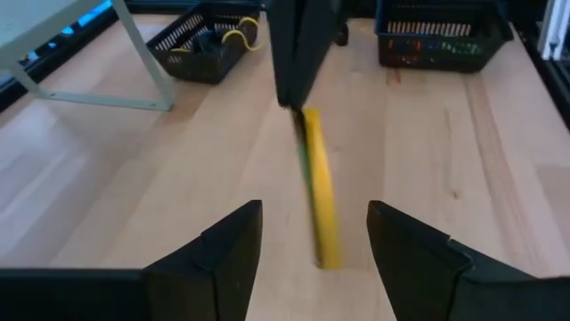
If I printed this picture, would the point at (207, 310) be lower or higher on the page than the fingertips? lower
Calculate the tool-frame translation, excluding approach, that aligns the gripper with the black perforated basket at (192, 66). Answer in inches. left: 5.5 / up: 1.8
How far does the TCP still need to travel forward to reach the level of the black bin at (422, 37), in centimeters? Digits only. 29.2
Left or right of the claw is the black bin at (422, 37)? right
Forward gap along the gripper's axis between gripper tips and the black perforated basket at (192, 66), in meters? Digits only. 0.313
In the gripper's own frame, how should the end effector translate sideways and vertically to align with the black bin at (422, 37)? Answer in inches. right: 6.2 / up: 3.2
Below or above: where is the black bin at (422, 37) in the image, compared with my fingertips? above
